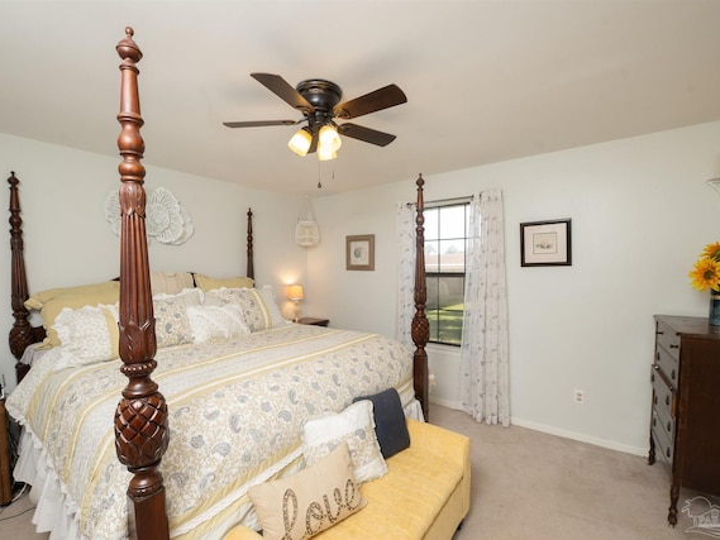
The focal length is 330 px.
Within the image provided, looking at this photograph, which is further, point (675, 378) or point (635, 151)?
point (635, 151)

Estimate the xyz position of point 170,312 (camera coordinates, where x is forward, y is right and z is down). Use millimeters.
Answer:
(2388, -1399, 315)

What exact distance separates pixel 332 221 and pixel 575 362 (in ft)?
9.87

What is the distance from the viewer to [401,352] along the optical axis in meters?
2.55

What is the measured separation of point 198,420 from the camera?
4.30ft

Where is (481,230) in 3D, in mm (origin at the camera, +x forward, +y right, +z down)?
(3220, 1154, -376)

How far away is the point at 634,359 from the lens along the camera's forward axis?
265cm

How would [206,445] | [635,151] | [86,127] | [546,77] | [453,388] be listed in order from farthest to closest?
[453,388] → [635,151] → [86,127] → [546,77] → [206,445]

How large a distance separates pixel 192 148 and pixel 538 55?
2.40 metres

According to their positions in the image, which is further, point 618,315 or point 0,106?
point 618,315

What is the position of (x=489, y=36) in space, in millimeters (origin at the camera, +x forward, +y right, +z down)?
(1410, 537, -980)

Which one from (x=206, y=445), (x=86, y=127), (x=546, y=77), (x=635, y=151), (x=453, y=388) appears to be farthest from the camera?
(x=453, y=388)

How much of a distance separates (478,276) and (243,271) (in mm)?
2575

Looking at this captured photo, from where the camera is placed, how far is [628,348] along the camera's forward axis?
8.75ft

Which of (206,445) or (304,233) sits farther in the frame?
(304,233)

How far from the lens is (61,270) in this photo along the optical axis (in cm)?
251

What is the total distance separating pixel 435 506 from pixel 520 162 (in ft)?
9.14

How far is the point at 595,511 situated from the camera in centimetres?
205

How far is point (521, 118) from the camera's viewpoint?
2223 mm

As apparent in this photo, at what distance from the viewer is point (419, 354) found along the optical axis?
2582mm

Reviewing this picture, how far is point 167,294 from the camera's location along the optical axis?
2.84 metres

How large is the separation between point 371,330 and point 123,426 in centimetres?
329

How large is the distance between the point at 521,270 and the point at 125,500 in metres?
3.11
